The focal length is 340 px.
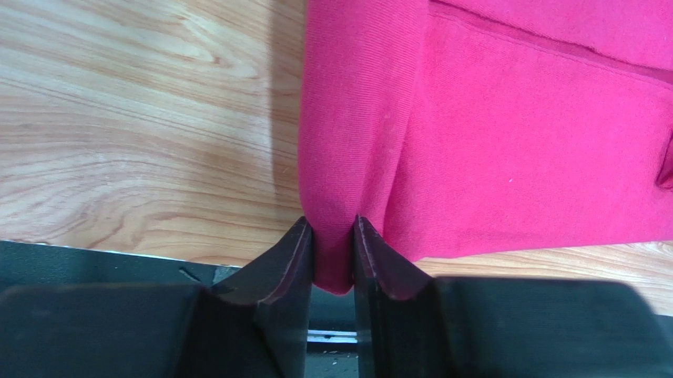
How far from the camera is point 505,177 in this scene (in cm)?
18.4

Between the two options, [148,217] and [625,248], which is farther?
[625,248]

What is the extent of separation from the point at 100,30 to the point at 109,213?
0.064 metres

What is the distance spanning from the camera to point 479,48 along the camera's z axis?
0.163 m

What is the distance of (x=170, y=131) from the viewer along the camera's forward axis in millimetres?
126

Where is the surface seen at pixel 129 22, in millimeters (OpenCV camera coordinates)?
(-70, -57, 116)

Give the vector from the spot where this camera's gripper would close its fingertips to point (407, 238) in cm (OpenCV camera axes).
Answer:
(3.7, 0.7, 1.3)

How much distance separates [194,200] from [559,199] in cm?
20.2

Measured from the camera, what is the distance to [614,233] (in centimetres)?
22.7

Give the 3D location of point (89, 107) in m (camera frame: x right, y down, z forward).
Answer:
(-0.084, -0.028, 0.116)

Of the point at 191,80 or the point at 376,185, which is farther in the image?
the point at 376,185

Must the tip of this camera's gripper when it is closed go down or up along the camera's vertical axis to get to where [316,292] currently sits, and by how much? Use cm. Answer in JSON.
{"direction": "down", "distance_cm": 3.4}

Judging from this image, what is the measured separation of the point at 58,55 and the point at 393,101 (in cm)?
12.0

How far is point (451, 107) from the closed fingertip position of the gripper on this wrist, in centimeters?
8.3

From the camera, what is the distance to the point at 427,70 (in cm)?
15.5

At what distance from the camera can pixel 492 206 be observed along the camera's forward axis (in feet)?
0.601

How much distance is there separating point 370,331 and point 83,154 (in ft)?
0.372

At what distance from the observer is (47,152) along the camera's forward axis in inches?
4.50

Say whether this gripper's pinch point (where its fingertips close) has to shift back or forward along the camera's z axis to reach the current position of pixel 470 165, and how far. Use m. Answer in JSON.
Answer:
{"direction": "forward", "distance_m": 0.025}

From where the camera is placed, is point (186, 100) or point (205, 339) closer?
point (205, 339)

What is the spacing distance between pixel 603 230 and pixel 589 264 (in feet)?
0.090

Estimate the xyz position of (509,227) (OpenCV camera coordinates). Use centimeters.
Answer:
(10.0, 2.2, 19.1)

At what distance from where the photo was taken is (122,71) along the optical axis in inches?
4.62

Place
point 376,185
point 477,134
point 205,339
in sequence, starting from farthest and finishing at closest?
1. point 477,134
2. point 376,185
3. point 205,339

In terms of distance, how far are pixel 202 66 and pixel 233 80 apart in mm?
12

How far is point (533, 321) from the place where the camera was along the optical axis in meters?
0.032

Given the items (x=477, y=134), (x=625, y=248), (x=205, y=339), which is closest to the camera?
(x=205, y=339)
